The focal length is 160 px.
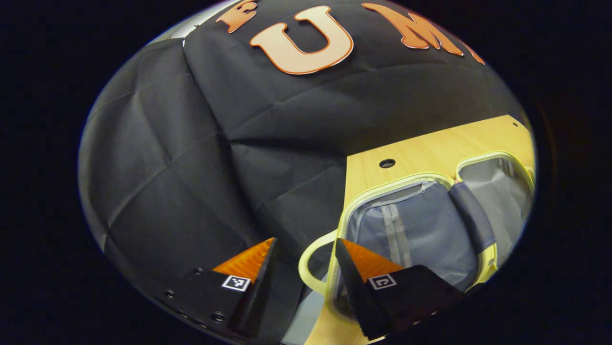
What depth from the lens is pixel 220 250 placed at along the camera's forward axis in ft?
1.250

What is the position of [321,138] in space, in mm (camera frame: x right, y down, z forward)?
(59, -153, 557)

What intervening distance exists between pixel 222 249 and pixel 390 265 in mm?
500

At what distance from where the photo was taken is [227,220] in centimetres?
44.5

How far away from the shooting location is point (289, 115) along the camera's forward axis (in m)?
0.497

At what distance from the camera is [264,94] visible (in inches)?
17.60

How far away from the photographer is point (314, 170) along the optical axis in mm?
651

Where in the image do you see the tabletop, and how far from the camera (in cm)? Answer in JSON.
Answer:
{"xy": [430, 148], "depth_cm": 40.2}

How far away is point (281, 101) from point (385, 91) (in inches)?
13.90

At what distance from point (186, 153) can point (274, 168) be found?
1.164ft

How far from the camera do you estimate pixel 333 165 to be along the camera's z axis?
2.153 feet

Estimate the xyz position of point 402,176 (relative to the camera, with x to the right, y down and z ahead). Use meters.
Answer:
(0.276, 0.006, 0.373)

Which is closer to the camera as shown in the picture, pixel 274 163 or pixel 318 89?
pixel 318 89

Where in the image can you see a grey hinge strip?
(471, 215)

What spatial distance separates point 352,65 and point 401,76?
17.1 centimetres

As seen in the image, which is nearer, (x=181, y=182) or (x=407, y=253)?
(x=407, y=253)

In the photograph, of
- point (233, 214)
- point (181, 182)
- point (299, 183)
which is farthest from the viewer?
point (299, 183)

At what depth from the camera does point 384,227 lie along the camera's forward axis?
228mm

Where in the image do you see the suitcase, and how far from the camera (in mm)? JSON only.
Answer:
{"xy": [420, 230], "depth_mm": 179}

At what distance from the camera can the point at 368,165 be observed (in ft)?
1.672
